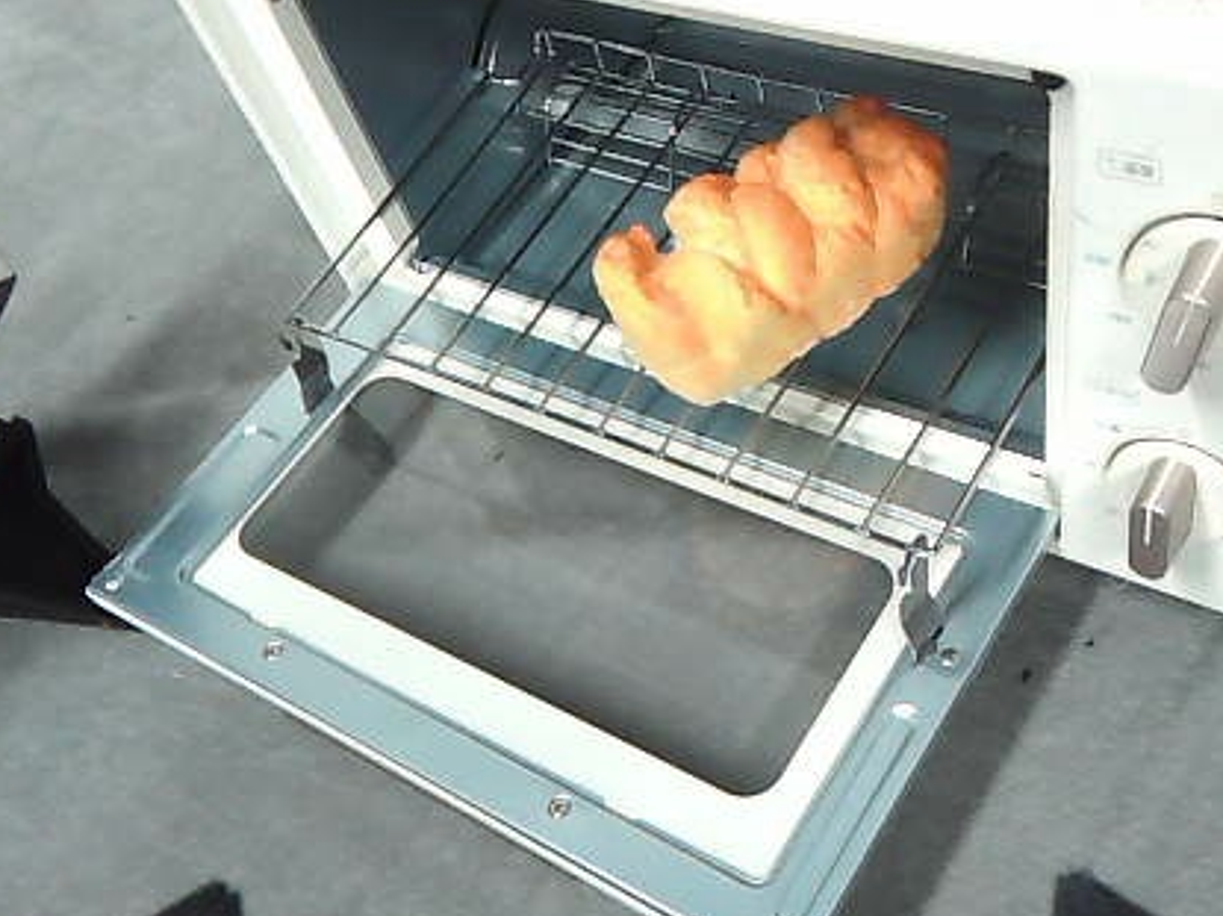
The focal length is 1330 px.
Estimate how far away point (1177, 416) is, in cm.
32.5
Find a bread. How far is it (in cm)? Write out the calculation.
Location: (794, 240)
Edges: (632, 344), (941, 138)
Span in pixels = √((941 - 632)² + (344 - 138)²) = 371 px
True span ≈ 11.0 cm
Distance from the camera = focal length × true span / span in pixels = 1330 × 11.0 / 371 = 39.4 cm
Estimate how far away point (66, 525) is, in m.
0.49
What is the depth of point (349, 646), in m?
0.45
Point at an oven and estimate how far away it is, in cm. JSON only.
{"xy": [664, 634], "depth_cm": 46.1}
